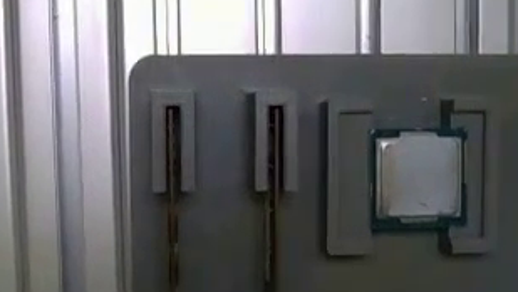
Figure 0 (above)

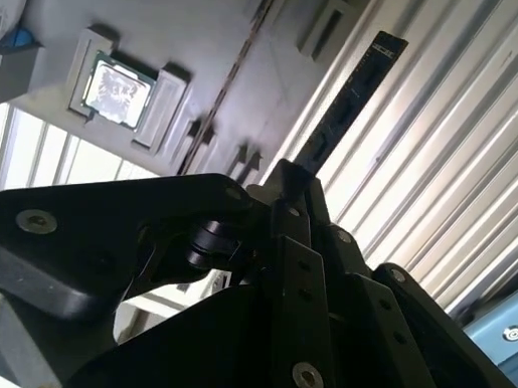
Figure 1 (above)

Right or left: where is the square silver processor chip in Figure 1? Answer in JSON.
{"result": "left"}
